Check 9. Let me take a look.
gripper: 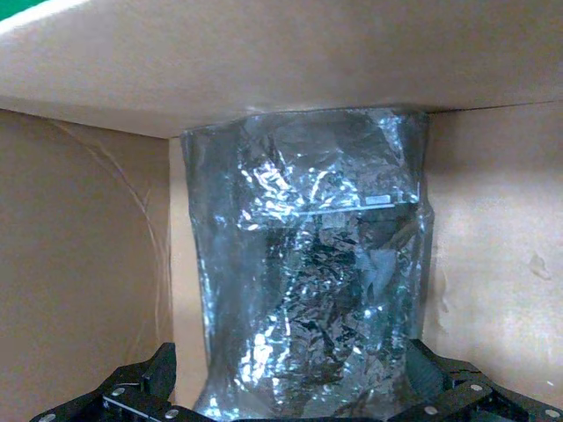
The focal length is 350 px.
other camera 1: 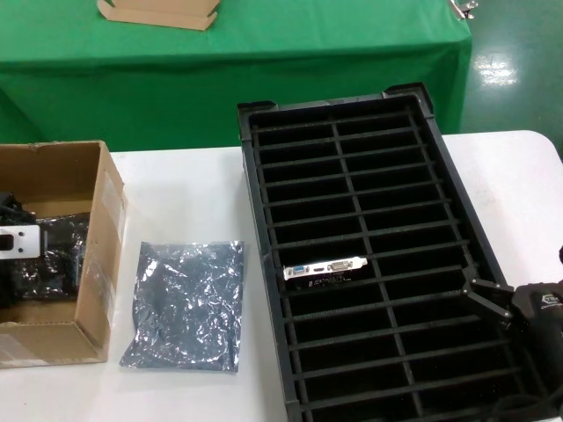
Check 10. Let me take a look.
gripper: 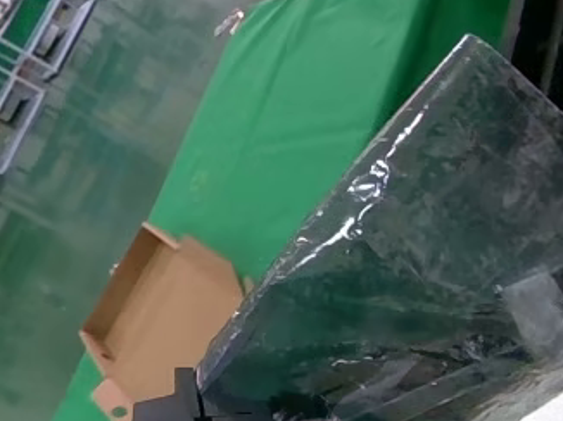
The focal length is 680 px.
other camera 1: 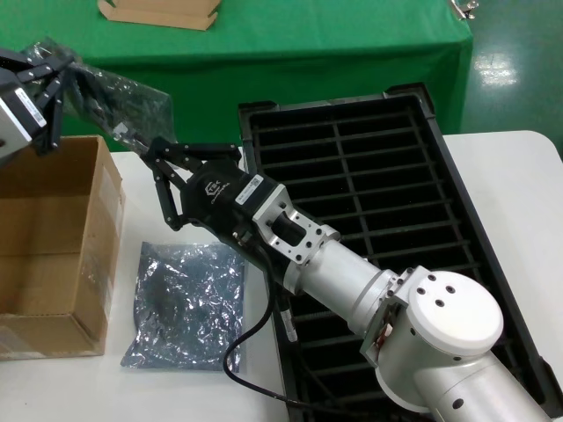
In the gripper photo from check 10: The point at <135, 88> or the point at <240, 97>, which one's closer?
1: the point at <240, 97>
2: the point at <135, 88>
1: the point at <240, 97>
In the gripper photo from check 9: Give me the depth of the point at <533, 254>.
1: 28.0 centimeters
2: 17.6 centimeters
2: 17.6 centimeters
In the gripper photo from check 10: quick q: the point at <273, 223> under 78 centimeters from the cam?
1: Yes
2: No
2: No
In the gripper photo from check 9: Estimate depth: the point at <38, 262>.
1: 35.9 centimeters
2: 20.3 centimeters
2: 20.3 centimeters
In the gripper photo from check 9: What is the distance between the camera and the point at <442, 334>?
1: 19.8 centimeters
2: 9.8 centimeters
1: 19.8 centimeters
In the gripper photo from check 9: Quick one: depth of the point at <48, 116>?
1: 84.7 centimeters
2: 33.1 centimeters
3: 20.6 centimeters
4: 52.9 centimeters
3: 20.6 centimeters
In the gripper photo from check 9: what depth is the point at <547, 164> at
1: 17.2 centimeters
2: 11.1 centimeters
1: 17.2 centimeters
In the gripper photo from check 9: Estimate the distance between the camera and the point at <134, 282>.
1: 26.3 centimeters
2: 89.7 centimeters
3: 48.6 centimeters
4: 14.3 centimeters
1: 26.3 centimeters
